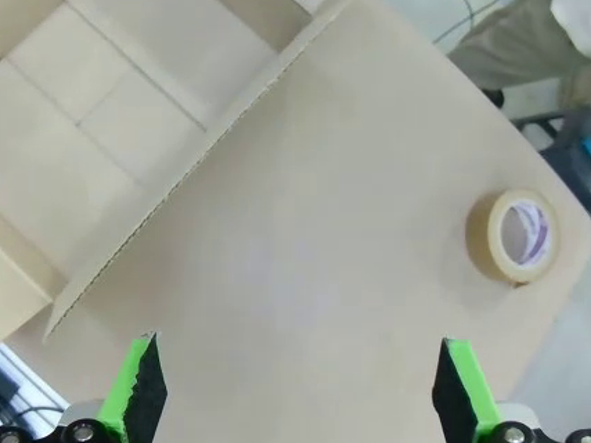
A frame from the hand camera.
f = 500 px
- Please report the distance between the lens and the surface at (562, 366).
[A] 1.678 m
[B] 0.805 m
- A
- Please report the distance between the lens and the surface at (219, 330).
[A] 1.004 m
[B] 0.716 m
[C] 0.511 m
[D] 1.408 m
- C
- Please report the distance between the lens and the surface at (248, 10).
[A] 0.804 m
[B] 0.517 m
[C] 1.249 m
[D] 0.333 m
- B
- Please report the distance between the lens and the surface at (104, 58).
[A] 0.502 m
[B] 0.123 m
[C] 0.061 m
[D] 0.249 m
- A
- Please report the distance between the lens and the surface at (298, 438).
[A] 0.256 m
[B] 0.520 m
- B
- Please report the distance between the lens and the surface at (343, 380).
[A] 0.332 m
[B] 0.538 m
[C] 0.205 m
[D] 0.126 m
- B
